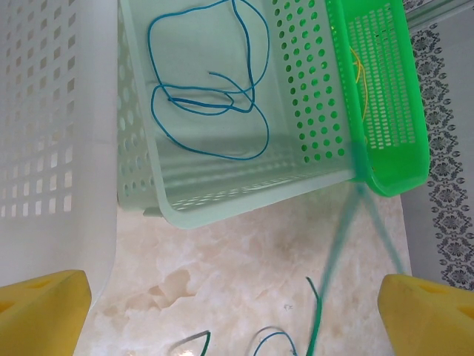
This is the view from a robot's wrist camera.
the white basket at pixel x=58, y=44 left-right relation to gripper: left
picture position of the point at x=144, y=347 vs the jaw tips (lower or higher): lower
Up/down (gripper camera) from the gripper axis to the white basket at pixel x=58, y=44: up
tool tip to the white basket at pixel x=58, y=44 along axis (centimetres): 8
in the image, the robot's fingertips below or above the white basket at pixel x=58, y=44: below
